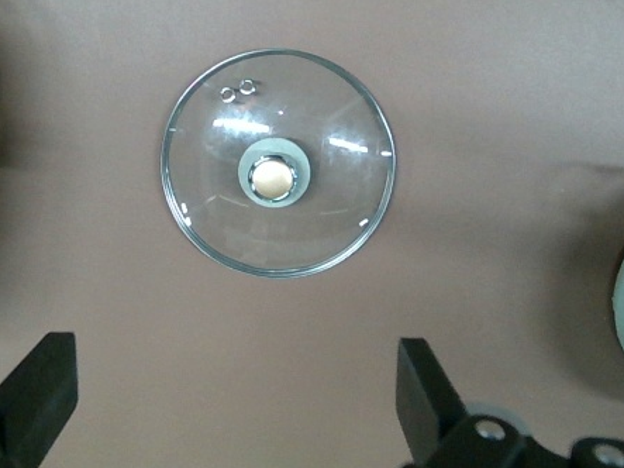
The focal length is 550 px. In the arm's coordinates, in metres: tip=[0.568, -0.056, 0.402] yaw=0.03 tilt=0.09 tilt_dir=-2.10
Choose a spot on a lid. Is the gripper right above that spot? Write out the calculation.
Lid: pixel (278, 154)
Spot straight below the gripper: (278, 168)
Gap right in the picture ≈ 0.000 m
Gap up in the picture ≈ 0.011 m
Picture right, in the arm's axes = (cos(yaw), sin(yaw)) = (cos(0.03), sin(0.03)) = (1.000, 0.030)
Picture up, in the arm's axes = (-sin(yaw), cos(yaw)) = (-0.030, 1.000)
Move = gap right · picture right + gap up · picture up = 0.000 · (1.000, 0.030) + 0.011 · (-0.030, 1.000) = (0.000, 0.011) m
Goal = tip + move = (0.568, -0.056) + (0.000, 0.011) = (0.568, -0.045) m
Length of the move = √(0.000² + 0.011²) = 0.011 m
Lined up (within 0.02 m)? 0.011 < 0.02, so yes
